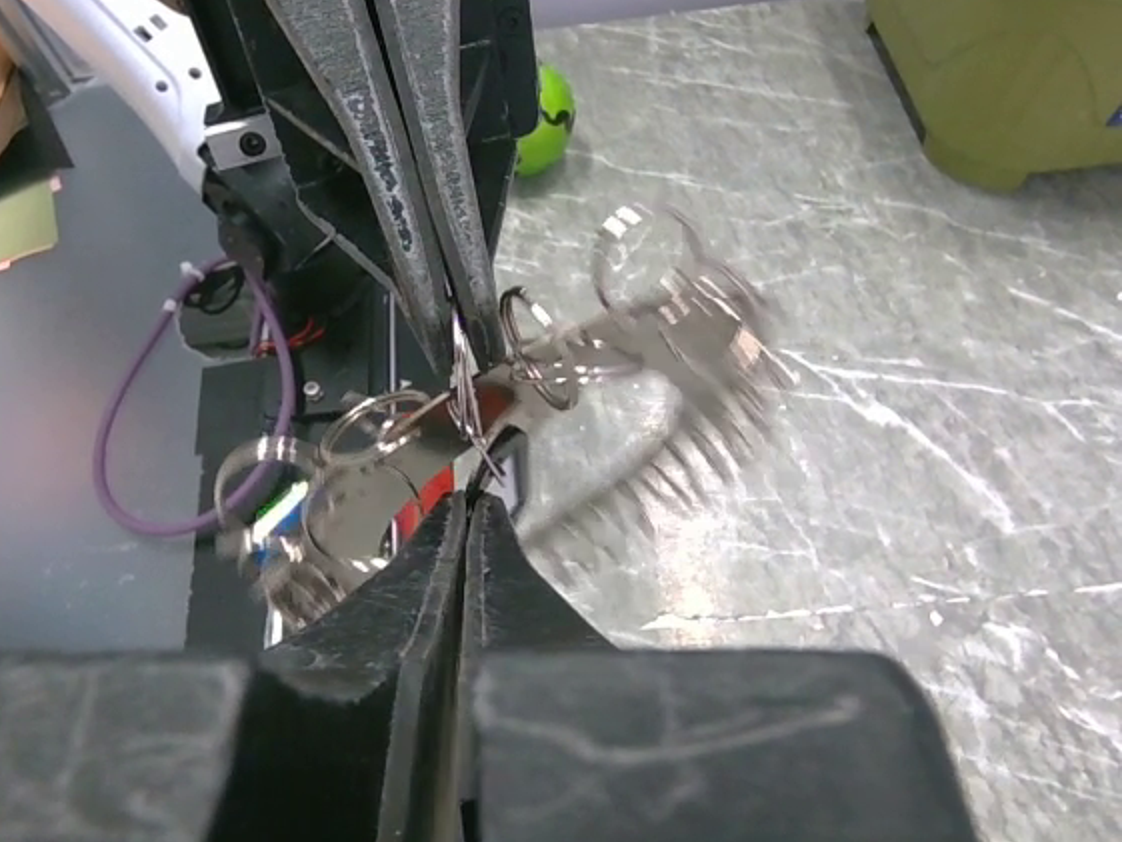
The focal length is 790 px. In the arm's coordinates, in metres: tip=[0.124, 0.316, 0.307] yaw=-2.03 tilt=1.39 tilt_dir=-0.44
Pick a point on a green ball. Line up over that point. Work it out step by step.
Green ball: at (543, 149)
Going straight down, the gripper lands at: (545, 729)
Gap right in the image ≈ 0.008 m
Gap up in the image ≈ 0.371 m
Image right, in the arm's axes = (cos(yaw), sin(yaw)) = (cos(-2.03), sin(-2.03)) = (-0.443, -0.896)
Image up, in the arm's axes = (-sin(yaw), cos(yaw)) = (0.896, -0.443)
Move = gap right * image right + gap up * image up = 0.008 * (-0.443, -0.896) + 0.371 * (0.896, -0.443) = (0.329, -0.172) m
Target = tip + move = (0.124, 0.316) + (0.329, -0.172) = (0.453, 0.144) m
Distance to move = sqrt(0.329^2 + (-0.172)^2) = 0.371 m
Lined up before moving (within 0.02 m)? 0.371 >= 0.02, so no
